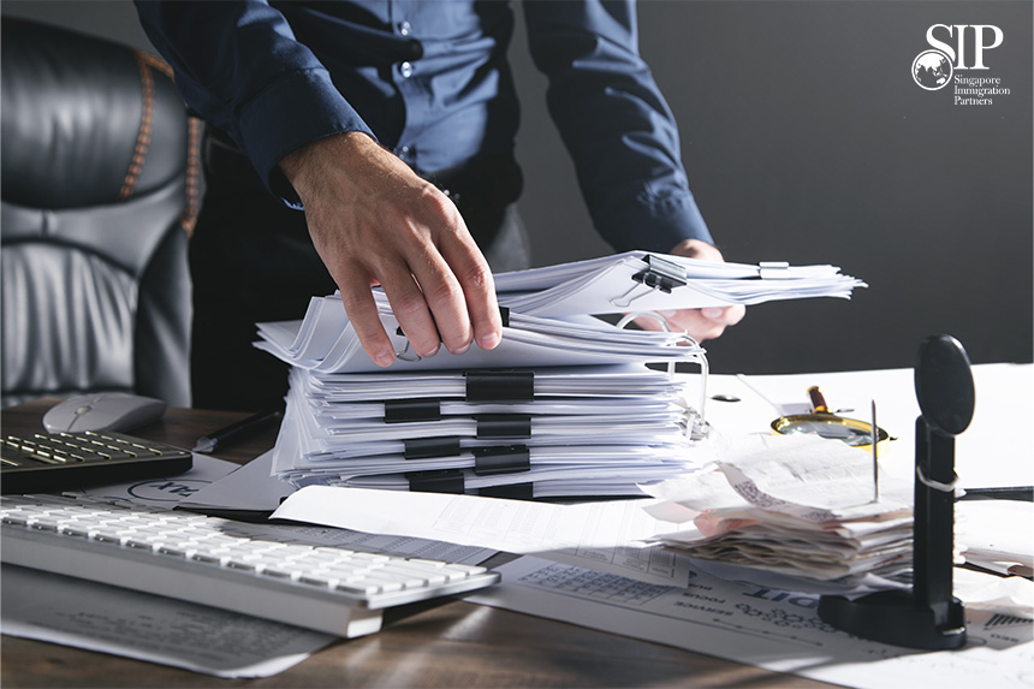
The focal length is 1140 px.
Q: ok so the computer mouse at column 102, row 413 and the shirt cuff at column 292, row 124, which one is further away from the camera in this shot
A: The computer mouse
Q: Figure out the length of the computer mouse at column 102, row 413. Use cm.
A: 10.1 centimetres
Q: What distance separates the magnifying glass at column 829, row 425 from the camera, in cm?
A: 87.7 centimetres
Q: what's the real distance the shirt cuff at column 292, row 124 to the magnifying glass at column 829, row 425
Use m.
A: 0.461 metres
